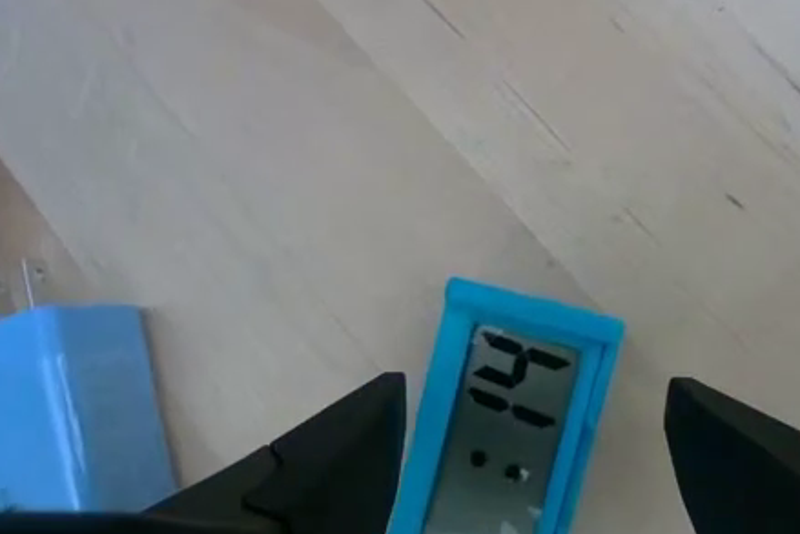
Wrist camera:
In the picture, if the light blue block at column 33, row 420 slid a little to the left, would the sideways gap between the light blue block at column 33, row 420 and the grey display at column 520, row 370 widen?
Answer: Yes.
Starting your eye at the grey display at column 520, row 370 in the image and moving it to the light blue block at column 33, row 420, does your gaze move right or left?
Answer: Left.
